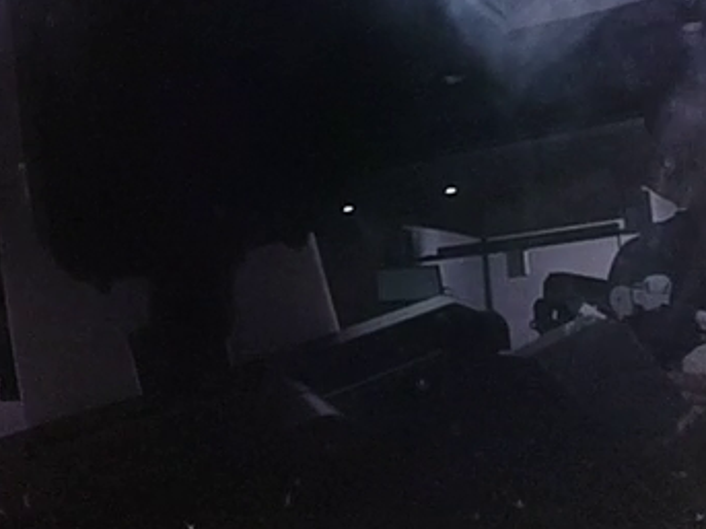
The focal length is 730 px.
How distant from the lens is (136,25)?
38mm

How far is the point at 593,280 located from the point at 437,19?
0.020m

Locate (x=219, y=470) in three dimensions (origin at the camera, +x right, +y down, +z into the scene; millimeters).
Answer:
(-10, 14, 49)

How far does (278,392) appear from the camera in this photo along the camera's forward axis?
0.047 metres

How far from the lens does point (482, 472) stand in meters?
0.051

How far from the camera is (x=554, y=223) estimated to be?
4.5 centimetres

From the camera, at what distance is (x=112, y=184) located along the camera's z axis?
4.2 centimetres

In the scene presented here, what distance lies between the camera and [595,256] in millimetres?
45

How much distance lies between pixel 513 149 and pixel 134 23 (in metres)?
0.023

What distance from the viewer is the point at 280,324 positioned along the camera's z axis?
0.046 meters

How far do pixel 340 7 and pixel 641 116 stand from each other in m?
0.020

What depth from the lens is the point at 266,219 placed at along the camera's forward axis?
43 millimetres

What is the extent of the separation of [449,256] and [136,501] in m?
0.029

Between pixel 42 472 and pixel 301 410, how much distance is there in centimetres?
2.0

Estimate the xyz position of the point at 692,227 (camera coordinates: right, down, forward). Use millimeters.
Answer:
(23, -2, 45)

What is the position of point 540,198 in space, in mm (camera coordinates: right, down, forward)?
(12, -4, 44)

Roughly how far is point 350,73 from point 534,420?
2.7cm

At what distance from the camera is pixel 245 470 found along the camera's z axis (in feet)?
0.162
